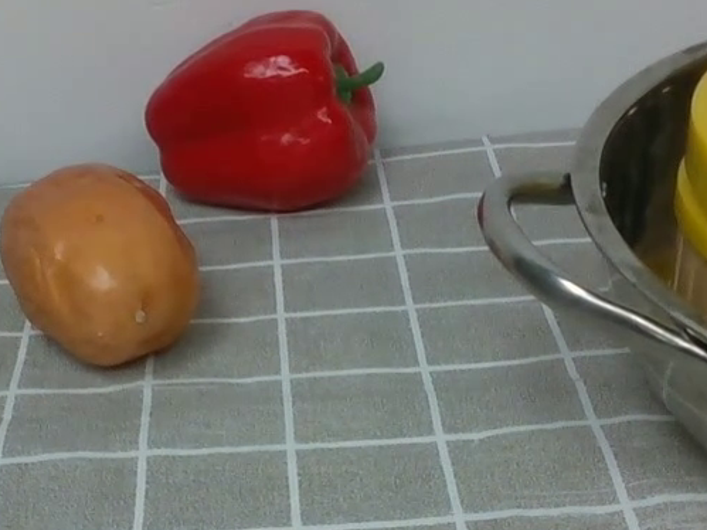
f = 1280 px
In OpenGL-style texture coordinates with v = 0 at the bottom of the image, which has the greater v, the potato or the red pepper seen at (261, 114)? the red pepper
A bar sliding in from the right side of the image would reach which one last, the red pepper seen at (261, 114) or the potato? the potato
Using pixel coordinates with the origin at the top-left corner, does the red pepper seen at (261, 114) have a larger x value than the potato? yes
